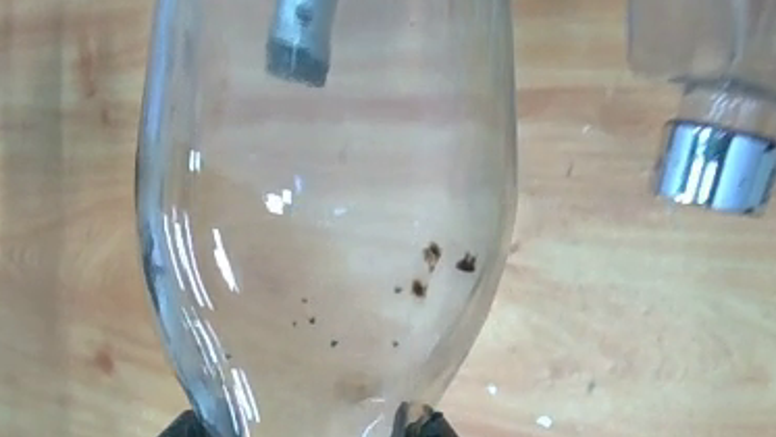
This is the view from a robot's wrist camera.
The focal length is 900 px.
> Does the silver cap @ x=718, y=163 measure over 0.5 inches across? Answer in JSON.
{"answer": true}
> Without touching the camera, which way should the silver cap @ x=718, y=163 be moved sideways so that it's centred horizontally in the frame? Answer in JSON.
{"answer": "left"}
